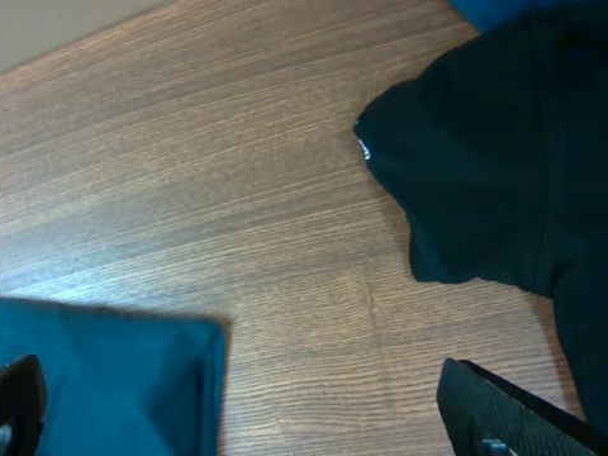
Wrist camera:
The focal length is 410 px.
Query: Work out how far the gripper fingertips are from the fabric @ (132, 369). Roughly is fine. Say it as you would aloud.
Result: ten inches
